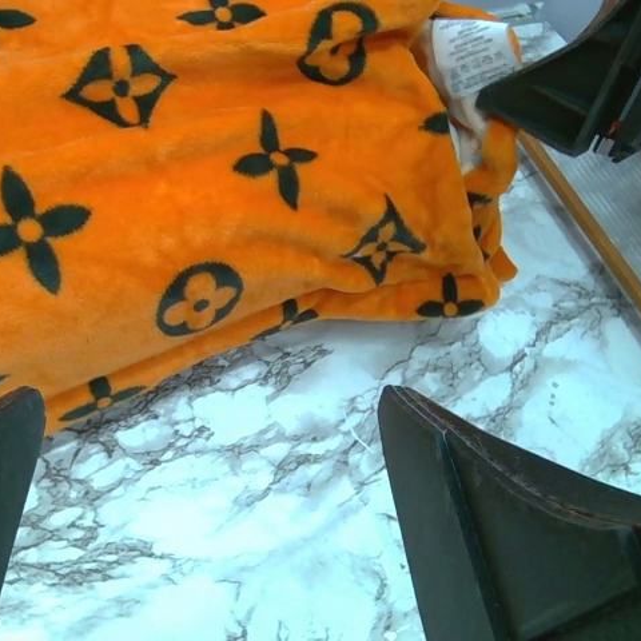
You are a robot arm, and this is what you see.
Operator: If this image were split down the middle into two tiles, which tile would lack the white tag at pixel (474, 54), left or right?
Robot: left
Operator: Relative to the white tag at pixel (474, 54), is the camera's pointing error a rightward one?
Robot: no
